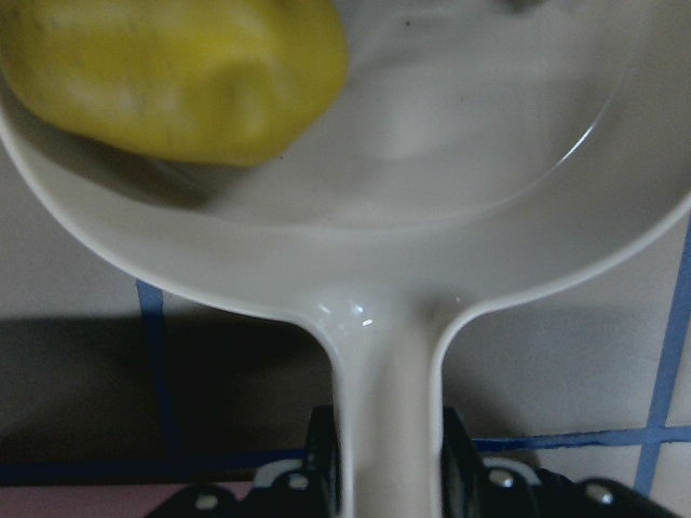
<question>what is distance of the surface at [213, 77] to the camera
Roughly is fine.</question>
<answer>about 122 millimeters</answer>
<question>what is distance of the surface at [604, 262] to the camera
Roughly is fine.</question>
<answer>about 132 millimeters</answer>
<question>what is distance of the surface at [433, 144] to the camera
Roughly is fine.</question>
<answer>about 182 millimeters</answer>
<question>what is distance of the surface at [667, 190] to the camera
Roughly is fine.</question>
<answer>about 133 millimeters</answer>
